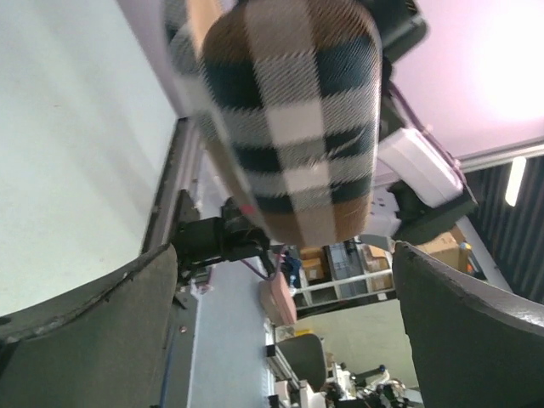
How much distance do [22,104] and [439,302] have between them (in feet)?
1.237

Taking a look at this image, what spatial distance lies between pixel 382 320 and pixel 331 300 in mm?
566

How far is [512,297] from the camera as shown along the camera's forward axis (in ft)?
0.283

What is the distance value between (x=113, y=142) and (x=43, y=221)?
17.2 cm

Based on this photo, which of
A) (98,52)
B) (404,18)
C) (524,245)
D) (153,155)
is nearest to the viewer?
(404,18)

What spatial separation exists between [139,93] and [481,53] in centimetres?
65.7

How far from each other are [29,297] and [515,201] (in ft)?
13.061

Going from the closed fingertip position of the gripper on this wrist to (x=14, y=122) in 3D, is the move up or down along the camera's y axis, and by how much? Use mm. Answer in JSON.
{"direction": "up", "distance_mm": 88}

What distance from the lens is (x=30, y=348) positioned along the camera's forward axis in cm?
6.5

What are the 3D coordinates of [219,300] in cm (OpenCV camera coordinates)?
(-9.8, 18.4, 69.9)

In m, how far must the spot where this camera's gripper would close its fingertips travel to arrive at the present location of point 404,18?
0.236

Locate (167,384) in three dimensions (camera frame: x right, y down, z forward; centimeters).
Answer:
(-12.7, 21.9, 44.5)

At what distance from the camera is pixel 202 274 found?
60.4 cm

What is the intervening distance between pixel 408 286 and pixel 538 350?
66mm

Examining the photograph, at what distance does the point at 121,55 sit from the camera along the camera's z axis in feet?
1.788

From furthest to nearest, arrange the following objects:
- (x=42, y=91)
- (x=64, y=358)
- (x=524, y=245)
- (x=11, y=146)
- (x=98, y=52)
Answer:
1. (x=524, y=245)
2. (x=98, y=52)
3. (x=42, y=91)
4. (x=11, y=146)
5. (x=64, y=358)

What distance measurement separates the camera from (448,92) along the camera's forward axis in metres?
0.773

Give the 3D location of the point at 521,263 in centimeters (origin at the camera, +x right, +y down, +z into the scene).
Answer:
(249.3, 59.0, 350.7)

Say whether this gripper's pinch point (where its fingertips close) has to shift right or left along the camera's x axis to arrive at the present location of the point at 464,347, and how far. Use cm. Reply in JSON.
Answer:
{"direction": "right", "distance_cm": 4.1}

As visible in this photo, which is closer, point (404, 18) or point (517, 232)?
point (404, 18)

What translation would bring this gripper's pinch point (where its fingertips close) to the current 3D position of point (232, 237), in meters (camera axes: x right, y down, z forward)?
(-0.062, 0.031, 0.387)

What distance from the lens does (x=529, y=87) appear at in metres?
0.766

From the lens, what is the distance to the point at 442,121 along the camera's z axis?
2.699ft

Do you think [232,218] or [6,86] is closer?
[6,86]

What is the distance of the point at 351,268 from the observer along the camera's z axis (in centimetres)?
402.7

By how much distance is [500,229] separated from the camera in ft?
12.216

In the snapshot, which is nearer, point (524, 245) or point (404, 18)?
point (404, 18)
